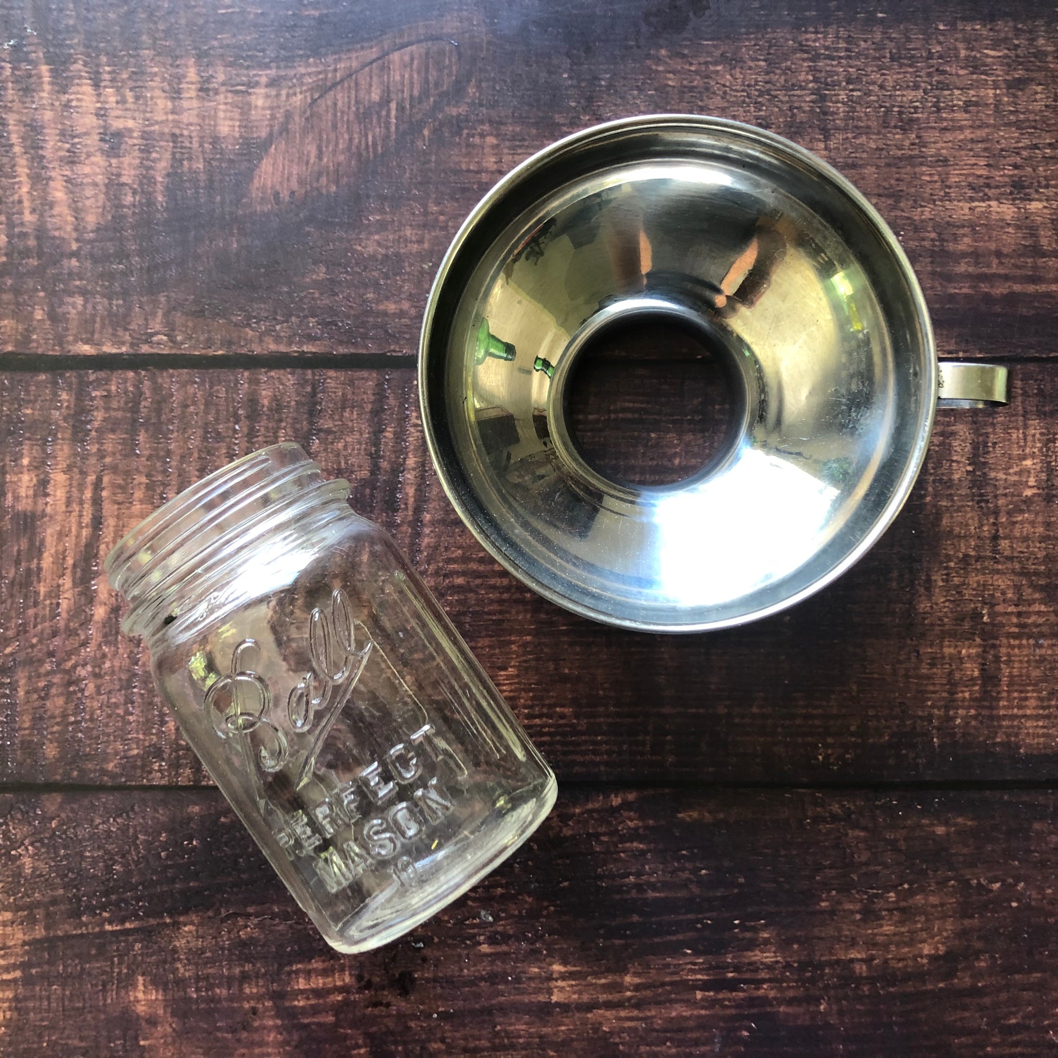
Compute the depth of the stainless steel canning funnel at (745,306) in camera coordinates.

approx. 35.0 cm

Give the depth of the jar mouth at (212,521) relative to the camera.

approx. 30.8 cm

How far is the jar base at (445,883) located from the stainless steel canning funnel at (745,306)?

approx. 18.9 cm

